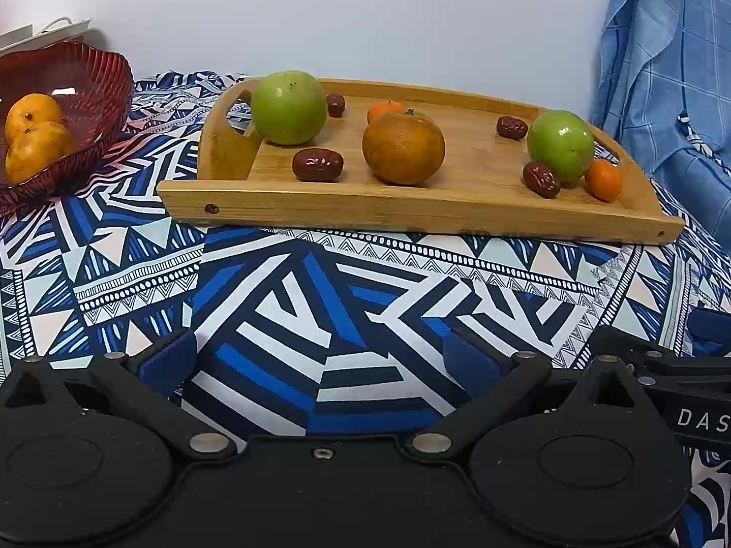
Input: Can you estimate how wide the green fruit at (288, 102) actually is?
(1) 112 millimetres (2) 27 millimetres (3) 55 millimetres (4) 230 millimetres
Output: 3
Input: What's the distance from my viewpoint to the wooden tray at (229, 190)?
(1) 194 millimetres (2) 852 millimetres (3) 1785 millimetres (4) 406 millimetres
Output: 1
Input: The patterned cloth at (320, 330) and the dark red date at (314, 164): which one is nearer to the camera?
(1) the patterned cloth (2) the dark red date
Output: 1
